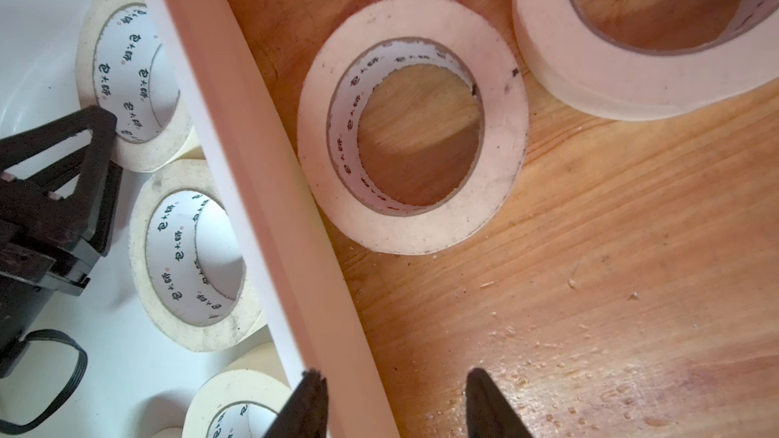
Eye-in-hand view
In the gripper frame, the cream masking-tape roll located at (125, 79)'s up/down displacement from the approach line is 54 mm up.
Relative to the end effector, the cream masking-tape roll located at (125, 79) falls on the left.
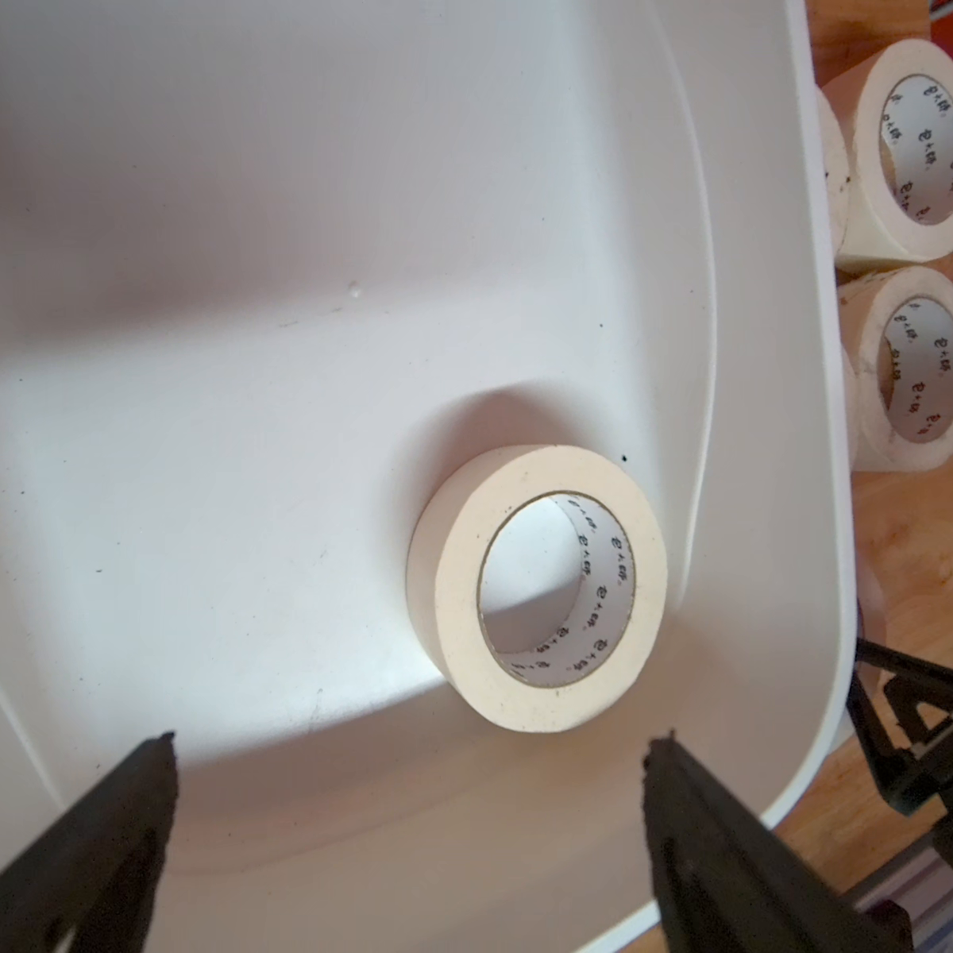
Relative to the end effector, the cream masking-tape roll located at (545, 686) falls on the right.
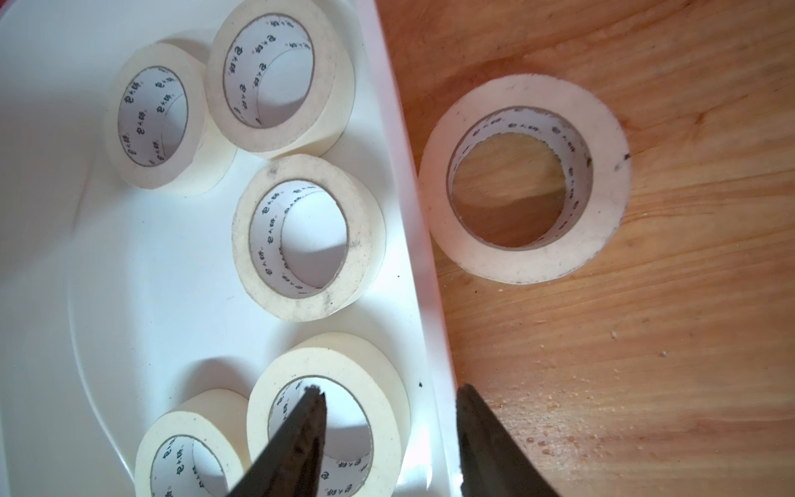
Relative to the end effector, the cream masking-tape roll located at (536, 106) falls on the right.
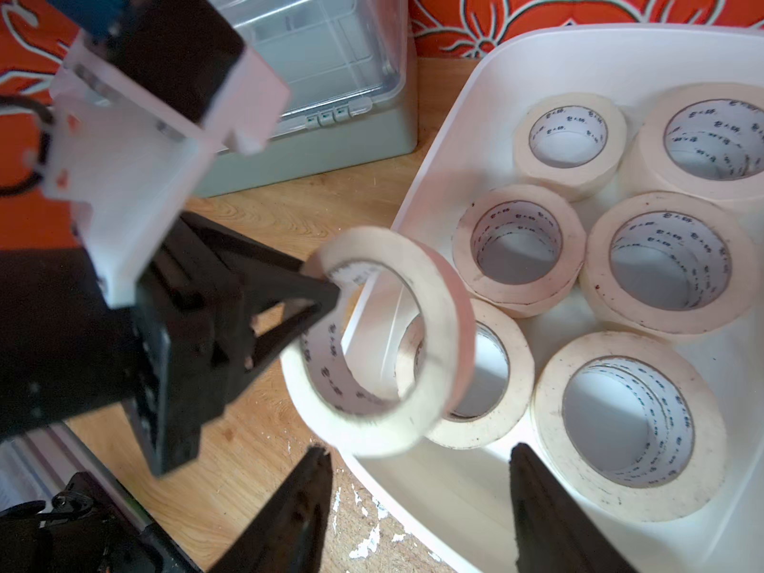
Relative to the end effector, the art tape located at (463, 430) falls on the right.
